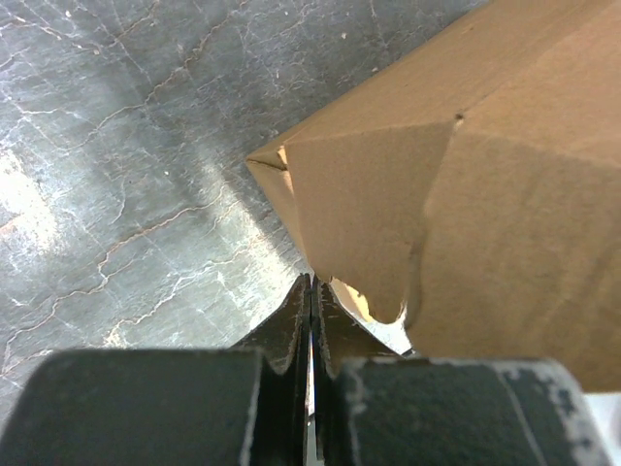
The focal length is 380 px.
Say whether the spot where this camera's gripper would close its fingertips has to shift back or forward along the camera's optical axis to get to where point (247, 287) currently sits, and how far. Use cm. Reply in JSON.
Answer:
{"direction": "forward", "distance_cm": 6.0}

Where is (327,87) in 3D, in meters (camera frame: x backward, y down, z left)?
(-0.204, -0.078, -0.006)

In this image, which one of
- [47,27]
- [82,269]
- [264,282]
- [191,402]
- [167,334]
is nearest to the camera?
[191,402]

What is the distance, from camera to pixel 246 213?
0.199 meters

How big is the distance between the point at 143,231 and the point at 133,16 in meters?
0.091

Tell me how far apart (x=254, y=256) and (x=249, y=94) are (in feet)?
0.273

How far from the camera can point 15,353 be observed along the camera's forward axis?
163 millimetres

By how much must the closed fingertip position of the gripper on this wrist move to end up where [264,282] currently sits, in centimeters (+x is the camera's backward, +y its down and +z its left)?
(-6.4, 0.8, 2.7)

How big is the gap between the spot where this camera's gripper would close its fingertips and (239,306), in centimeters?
7.5

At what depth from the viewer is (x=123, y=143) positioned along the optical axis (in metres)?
0.164

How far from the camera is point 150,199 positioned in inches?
6.87

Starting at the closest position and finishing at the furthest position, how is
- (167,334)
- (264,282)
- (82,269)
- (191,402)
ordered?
1. (191,402)
2. (82,269)
3. (167,334)
4. (264,282)

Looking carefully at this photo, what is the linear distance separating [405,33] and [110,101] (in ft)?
0.534

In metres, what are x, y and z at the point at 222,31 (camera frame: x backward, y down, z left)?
(-0.172, -0.092, 0.043)

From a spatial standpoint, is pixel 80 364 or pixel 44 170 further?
pixel 44 170

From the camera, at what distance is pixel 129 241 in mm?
174

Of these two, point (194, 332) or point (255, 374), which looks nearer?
point (255, 374)

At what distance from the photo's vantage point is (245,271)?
206mm

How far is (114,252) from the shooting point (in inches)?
6.78

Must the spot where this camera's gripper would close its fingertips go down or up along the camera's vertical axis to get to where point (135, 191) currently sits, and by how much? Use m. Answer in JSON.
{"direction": "up", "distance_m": 0.038}

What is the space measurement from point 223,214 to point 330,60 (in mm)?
99

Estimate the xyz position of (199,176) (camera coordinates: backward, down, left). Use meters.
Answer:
(-0.183, -0.028, 0.056)

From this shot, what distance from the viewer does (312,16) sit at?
0.191m

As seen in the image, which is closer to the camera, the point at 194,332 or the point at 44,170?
the point at 44,170

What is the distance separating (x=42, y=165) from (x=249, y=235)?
95 mm

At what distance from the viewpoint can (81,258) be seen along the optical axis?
0.166 metres

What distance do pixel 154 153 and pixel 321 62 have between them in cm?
9.7
